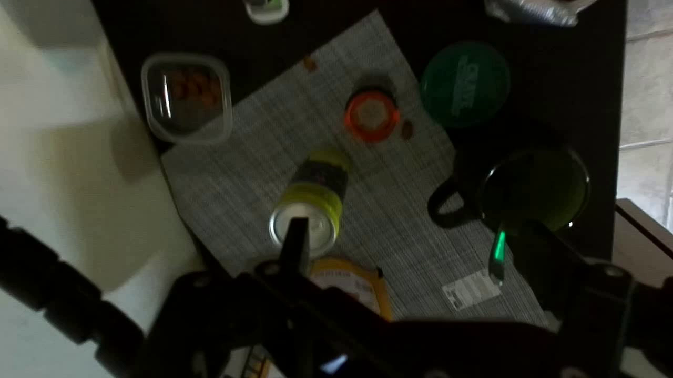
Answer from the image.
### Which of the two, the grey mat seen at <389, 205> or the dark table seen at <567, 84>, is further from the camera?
The grey mat.

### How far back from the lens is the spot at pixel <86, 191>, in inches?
14.0 inches.

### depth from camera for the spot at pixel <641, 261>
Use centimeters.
69.3 centimeters.

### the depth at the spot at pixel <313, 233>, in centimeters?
30.6 centimeters.

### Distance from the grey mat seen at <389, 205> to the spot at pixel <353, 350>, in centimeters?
37.4 centimeters.

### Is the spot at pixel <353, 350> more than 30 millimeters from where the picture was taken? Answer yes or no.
Yes.

